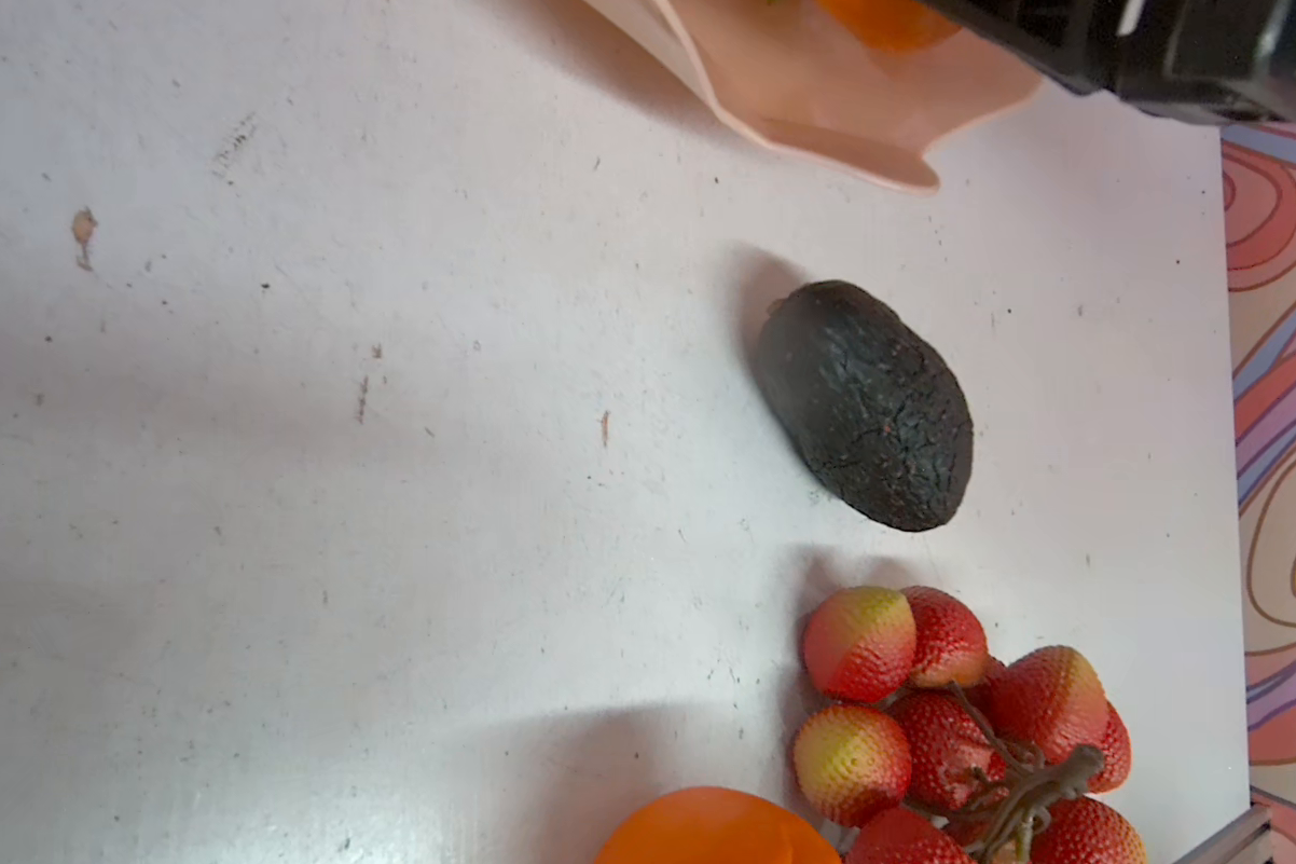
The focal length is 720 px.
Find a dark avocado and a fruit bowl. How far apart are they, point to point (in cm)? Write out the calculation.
Dark avocado: at (860, 389), depth ≈ 22.6 cm
Fruit bowl: at (896, 97), depth ≈ 23.9 cm
Gap across the image ≈ 9.4 cm
Depth gap = 23.9 - 22.6 = 1.3 cm
Straight-line distance = √(gap across the image² + depth gap²) = √(9.4² + 1.3²) = 9.5 cm
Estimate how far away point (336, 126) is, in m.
0.166
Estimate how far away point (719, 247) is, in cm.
24.2
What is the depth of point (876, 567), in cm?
29.0
